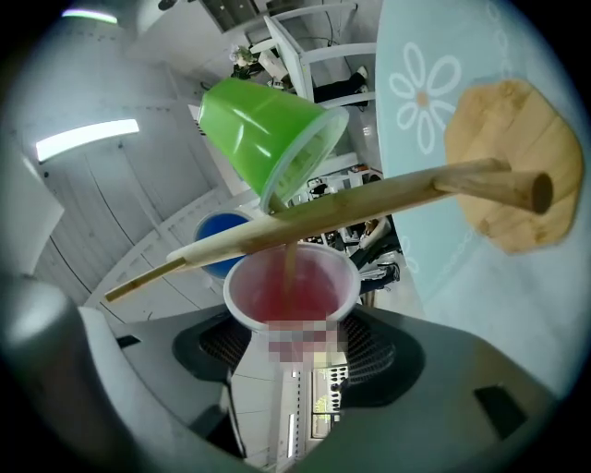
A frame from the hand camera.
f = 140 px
- Is pixel <212, 200> further away from the camera than pixel <204, 199>?
1: Yes
2: No
- 1
- i need the depth for pixel <377, 229>
1: 0.22 meters
2: 0.46 meters
3: 1.92 meters
4: 0.94 meters
- 4
- Need depth of pixel <180, 174> from the camera.
1: 1.90 meters
2: 3.91 meters
- 1
- What's the distance to pixel <351, 125> from the camera position?
1: 1.91 meters
2: 0.74 meters
3: 1.19 meters
- 1
- Please report the distance between the lens and pixel <170, 246>.
1: 1.55 meters
2: 0.73 meters
- 1
- Measure the straight-line distance from pixel <182, 127> to pixel <351, 125>.
1: 1.13 meters
2: 3.20 meters
3: 1.60 meters
4: 2.26 meters
- 2
- Could you estimate how far pixel <182, 127> is from the camera?
1: 1.91 meters
2: 3.87 meters
3: 0.94 meters
- 1
